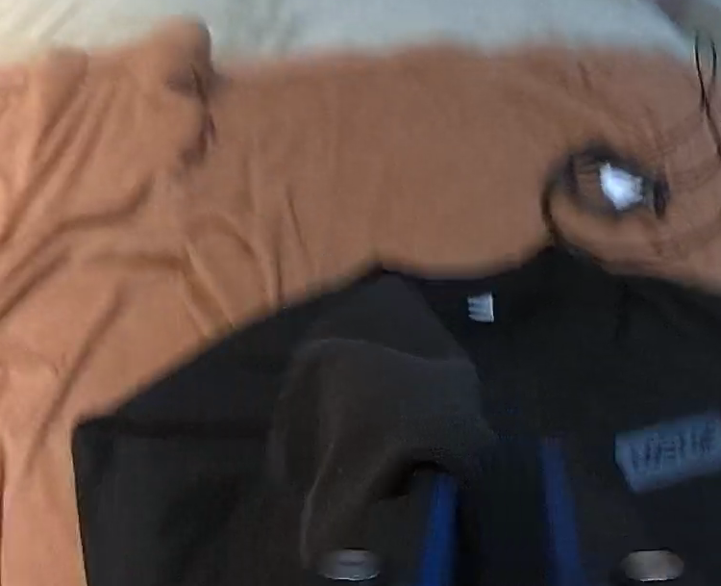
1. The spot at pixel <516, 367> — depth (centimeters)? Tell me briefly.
From the lens, the spot at pixel <516, 367> is about 41.4 cm away.
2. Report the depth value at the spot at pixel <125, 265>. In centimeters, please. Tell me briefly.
From the lens, the spot at pixel <125, 265> is about 43.9 cm away.
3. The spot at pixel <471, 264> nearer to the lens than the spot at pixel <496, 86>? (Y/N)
Y
